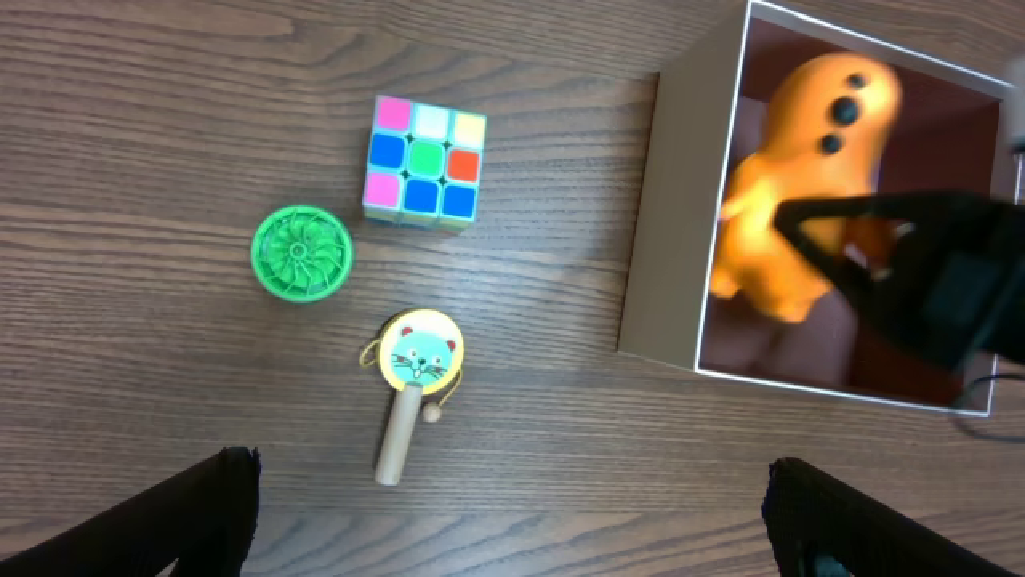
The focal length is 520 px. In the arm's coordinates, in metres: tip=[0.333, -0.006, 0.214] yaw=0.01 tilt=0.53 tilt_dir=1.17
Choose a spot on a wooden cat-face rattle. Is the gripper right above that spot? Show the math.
Wooden cat-face rattle: at (422, 350)
Where the gripper would land: (428, 356)
Gap right in the picture ≈ -0.004 m
Gap up in the picture ≈ 0.004 m
Picture right, in the arm's axes = (cos(yaw), sin(yaw)) = (cos(0.01), sin(0.01)) = (1.000, 0.010)
Picture up, in the arm's axes = (-sin(yaw), cos(yaw)) = (-0.010, 1.000)
Move = gap right * picture right + gap up * picture up = -0.004 * (1.000, 0.010) + 0.004 * (-0.010, 1.000) = (-0.004, 0.004) m
New position = tip + move = (0.333, -0.006) + (-0.004, 0.004) = (0.329, -0.002) m
Length of the move = sqrt((-0.004)^2 + 0.004^2) = 0.006 m
Lined up (within 0.02 m)? 0.006 < 0.02, so yes
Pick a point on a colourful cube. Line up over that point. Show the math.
Colourful cube: at (425, 157)
Where the gripper would land: (428, 356)
Gap right in the picture ≈ -0.006 m
Gap up in the picture ≈ 0.102 m
Picture right, in the arm's axes = (cos(yaw), sin(yaw)) = (cos(0.01), sin(0.01)) = (1.000, 0.010)
Picture up, in the arm's axes = (-sin(yaw), cos(yaw)) = (-0.010, 1.000)
Move = gap right * picture right + gap up * picture up = -0.006 * (1.000, 0.010) + 0.102 * (-0.010, 1.000) = (-0.007, 0.102) m
New position = tip + move = (0.333, -0.006) + (-0.007, 0.102) = (0.326, 0.096) m
Length of the move = sqrt((-0.007)^2 + 0.102^2) = 0.102 m
Lined up to begin with (within 0.02 m)? 0.102 >= 0.02, so no
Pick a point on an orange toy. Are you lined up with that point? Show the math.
Orange toy: at (835, 104)
Where the gripper would land: (428, 356)
Gap right in the picture ≈ 0.195 m
Gap up in the picture ≈ 0.134 m
Picture right, in the arm's axes = (cos(yaw), sin(yaw)) = (cos(0.01), sin(0.01)) = (1.000, 0.010)
Picture up, in the arm's axes = (-sin(yaw), cos(yaw)) = (-0.010, 1.000)
Move = gap right * picture right + gap up * picture up = 0.195 * (1.000, 0.010) + 0.134 * (-0.010, 1.000) = (0.194, 0.136) m
New position = tip + move = (0.333, -0.006) + (0.194, 0.136) = (0.527, 0.130) m
Length of the move = sqrt(0.194^2 + 0.136^2) = 0.237 m
Lined up (within 0.02 m)? 0.237 >= 0.02, so no
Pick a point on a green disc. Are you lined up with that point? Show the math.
Green disc: at (300, 239)
Where the gripper would land: (428, 356)
Gap right in the picture ≈ -0.069 m
Gap up in the picture ≈ 0.064 m
Picture right, in the arm's axes = (cos(yaw), sin(yaw)) = (cos(0.01), sin(0.01)) = (1.000, 0.010)
Picture up, in the arm's axes = (-sin(yaw), cos(yaw)) = (-0.010, 1.000)
Move = gap right * picture right + gap up * picture up = -0.069 * (1.000, 0.010) + 0.064 * (-0.010, 1.000) = (-0.070, 0.063) m
New position = tip + move = (0.333, -0.006) + (-0.070, 0.063) = (0.263, 0.057) m
Length of the move = sqrt((-0.070)^2 + 0.063^2) = 0.094 m
Lined up (within 0.02 m)? 0.094 >= 0.02, so no
